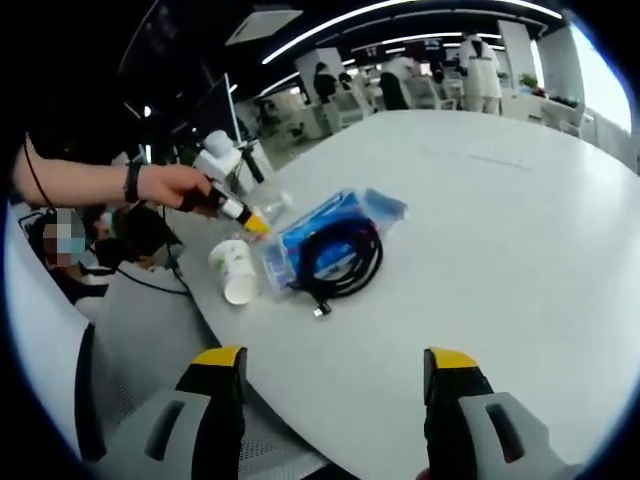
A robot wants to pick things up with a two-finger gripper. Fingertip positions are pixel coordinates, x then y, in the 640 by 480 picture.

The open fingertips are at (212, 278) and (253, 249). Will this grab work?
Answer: Yes

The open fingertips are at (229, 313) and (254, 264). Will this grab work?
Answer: No

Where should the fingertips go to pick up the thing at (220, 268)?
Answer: [[215, 286], [257, 254]]

